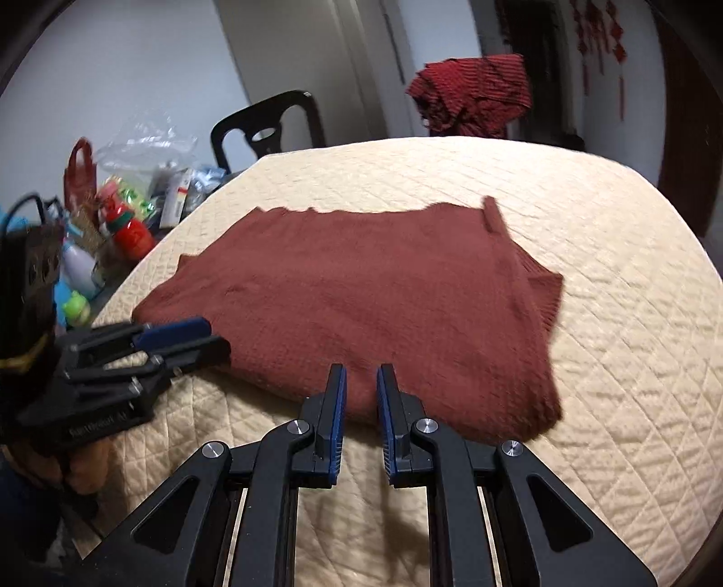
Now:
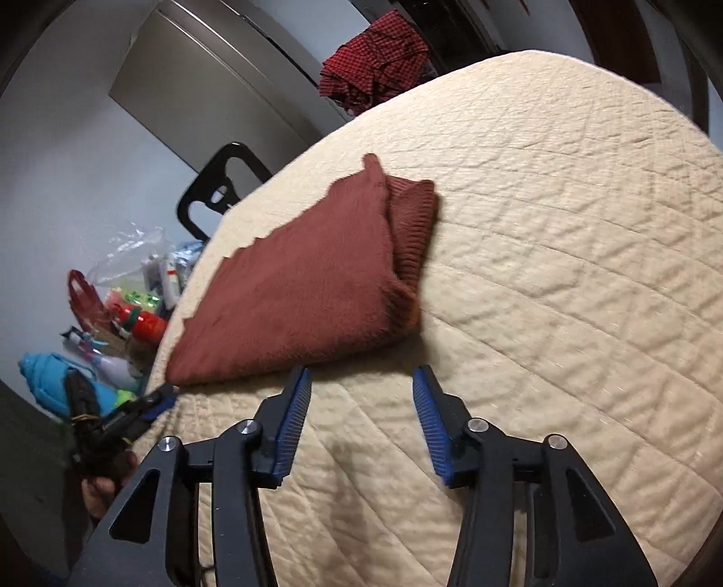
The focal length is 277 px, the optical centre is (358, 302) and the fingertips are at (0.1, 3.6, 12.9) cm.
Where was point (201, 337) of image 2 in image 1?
[206, 294]
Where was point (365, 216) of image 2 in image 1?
[498, 279]
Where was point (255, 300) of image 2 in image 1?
[308, 297]
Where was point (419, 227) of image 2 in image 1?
[548, 325]
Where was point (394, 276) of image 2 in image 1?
[547, 383]
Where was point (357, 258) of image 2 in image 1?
[491, 331]
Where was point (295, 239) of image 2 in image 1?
[376, 242]
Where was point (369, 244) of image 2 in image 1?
[509, 321]
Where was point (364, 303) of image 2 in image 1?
[499, 396]
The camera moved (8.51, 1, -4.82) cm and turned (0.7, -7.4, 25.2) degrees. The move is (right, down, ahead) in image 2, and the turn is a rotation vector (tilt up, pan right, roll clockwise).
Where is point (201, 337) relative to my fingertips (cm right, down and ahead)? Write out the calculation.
Same point in image 1: (206, 294)
Lens distortion: too large to triangulate
Depth ≈ 28.3 cm
Right of the camera ≈ -18.1 cm
Down from the camera ≈ 4.0 cm
Offset = (right, down, depth) - fingertips = (-18.1, 4.0, 28.3) - (0.1, 3.6, 12.9) = (-18.2, 0.4, 15.4) cm
Is that point where the fingertips would close? no
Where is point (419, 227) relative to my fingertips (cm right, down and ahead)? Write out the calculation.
Same point in image 1: (548, 325)
Lens distortion: too large to triangulate
Depth ≈ 17.1 cm
Right of the camera ≈ 3.9 cm
Down from the camera ≈ -4.8 cm
Offset = (right, down, depth) - fingertips = (3.9, -4.8, 17.1) - (0.1, 3.6, 12.9) = (3.8, -8.4, 4.2) cm
Is that point where the fingertips would close? no
